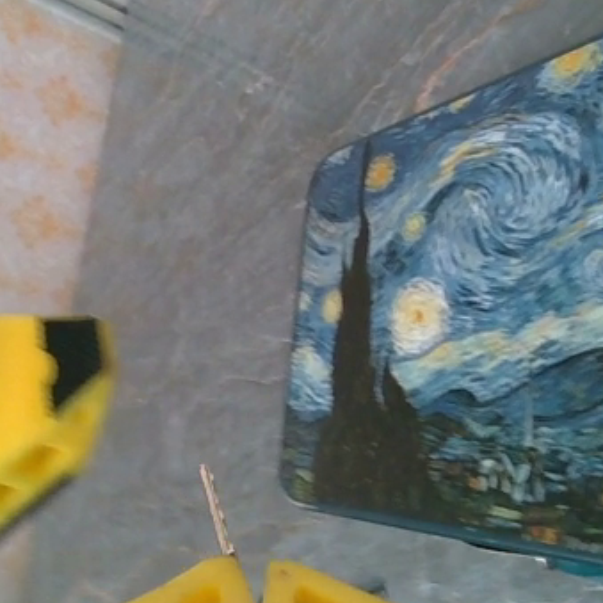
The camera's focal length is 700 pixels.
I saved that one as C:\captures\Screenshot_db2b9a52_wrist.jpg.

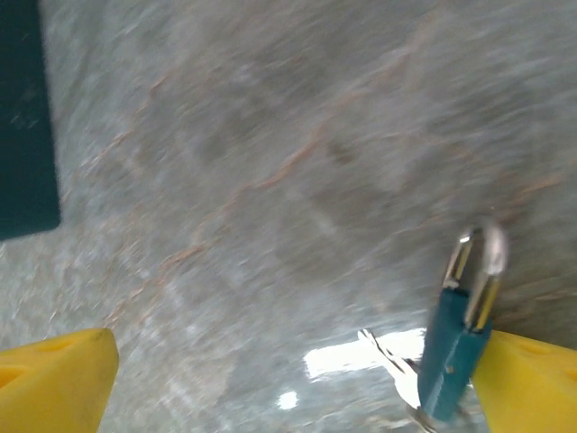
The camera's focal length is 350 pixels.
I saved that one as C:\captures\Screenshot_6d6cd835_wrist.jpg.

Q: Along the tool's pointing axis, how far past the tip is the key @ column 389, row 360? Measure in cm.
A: Around 1 centimetre
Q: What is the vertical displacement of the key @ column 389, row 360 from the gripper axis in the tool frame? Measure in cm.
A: 2 centimetres down
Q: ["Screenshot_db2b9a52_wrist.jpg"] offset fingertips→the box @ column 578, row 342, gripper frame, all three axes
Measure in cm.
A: 7 centimetres right, 0 centimetres up, 8 centimetres forward
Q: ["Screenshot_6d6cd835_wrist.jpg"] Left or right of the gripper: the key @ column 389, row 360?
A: Right
